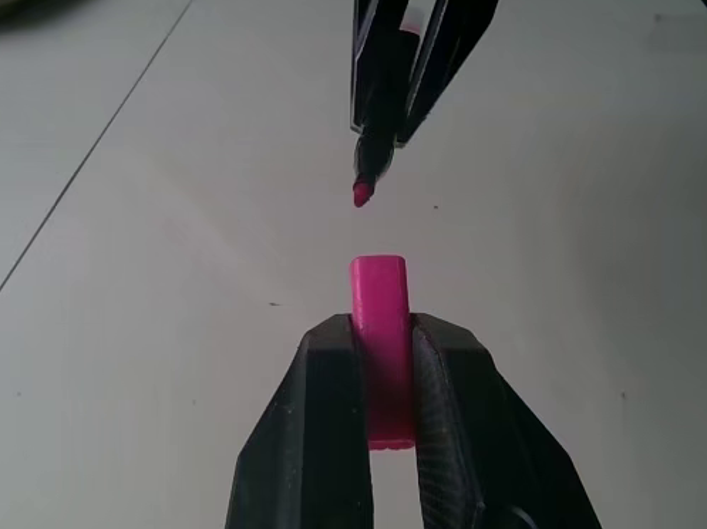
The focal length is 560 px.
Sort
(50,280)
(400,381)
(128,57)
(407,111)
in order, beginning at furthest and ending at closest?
(128,57)
(50,280)
(407,111)
(400,381)

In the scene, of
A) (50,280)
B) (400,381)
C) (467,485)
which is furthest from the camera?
(50,280)

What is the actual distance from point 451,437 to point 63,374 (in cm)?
18.7

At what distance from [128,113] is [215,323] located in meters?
0.174

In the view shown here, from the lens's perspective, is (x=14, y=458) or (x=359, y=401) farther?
(x=14, y=458)

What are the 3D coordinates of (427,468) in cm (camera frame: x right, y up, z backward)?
(1.1, -2.9, -7.9)

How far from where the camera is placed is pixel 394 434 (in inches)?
3.45

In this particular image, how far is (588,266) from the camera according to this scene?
0.237 meters

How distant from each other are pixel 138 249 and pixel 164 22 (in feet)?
0.761

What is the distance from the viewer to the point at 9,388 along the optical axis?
7.97 inches

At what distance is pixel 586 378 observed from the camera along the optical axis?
7.87 inches

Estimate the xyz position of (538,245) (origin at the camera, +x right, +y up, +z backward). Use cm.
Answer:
(7.9, 0.8, -24.5)

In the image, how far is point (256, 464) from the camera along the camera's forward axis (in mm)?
64

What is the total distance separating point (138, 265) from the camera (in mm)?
245

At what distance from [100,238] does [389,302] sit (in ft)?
0.670

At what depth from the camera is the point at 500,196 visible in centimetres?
26.6

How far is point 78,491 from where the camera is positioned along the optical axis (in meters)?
0.174

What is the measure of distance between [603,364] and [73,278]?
0.718 feet

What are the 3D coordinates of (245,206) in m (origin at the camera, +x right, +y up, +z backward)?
(-0.052, 0.027, -0.269)

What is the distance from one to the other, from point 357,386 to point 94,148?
0.285 m

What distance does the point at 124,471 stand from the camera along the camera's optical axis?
0.178 m

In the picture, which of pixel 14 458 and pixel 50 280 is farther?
pixel 50 280
